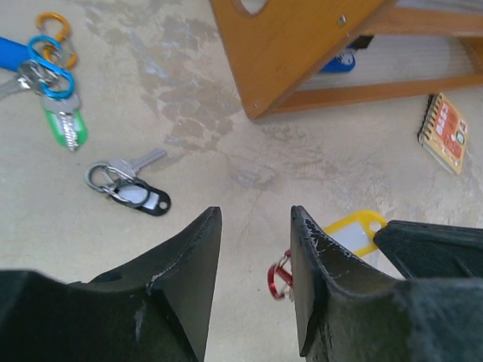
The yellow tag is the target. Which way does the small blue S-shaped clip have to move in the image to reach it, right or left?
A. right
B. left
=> A
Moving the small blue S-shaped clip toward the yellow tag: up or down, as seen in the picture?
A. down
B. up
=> A
